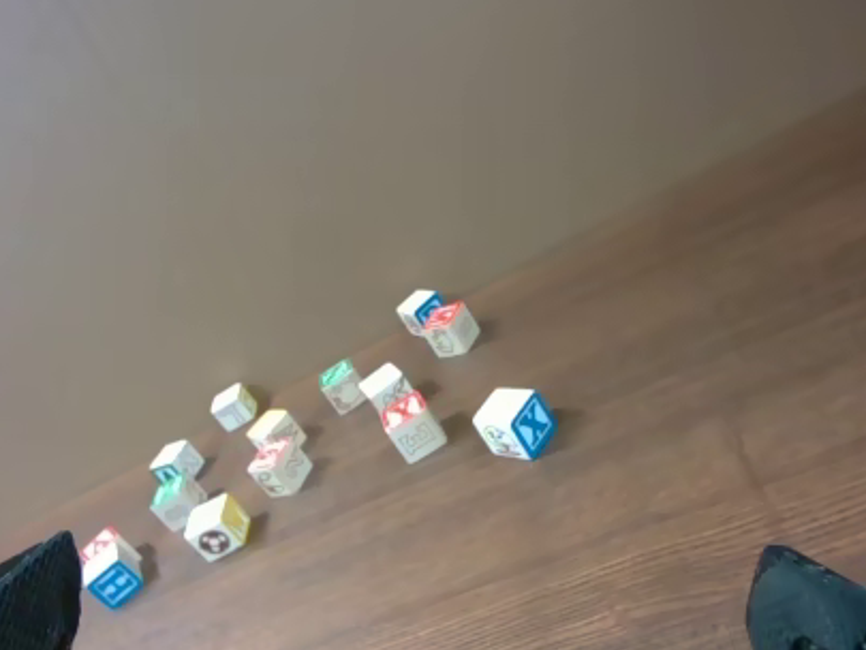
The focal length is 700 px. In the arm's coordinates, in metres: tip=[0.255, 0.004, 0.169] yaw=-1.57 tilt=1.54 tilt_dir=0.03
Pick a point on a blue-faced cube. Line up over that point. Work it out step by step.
Blue-faced cube: at (516, 422)
Where the gripper would land: below the picture
Offset right in the picture ≈ -0.029 m
Offset up in the picture ≈ 0.254 m
Picture right, in the arm's axes = (cos(yaw), sin(yaw)) = (cos(-1.57), sin(-1.57)) = (0.001, -1.000)
Picture up, in the arm's axes = (-sin(yaw), cos(yaw)) = (1.000, 0.001)
Move = offset right × picture right + offset up × picture up = -0.029 × (0.001, -1.000) + 0.254 × (1.000, 0.001) = (0.254, 0.029) m
New position = tip + move = (0.255, 0.004) + (0.254, 0.029) = (0.509, 0.033) m
Distance to move = √(0.254² + 0.029²) = 0.256 m
Already lined up (within 0.02 m)? 0.256 ≥ 0.02, so no
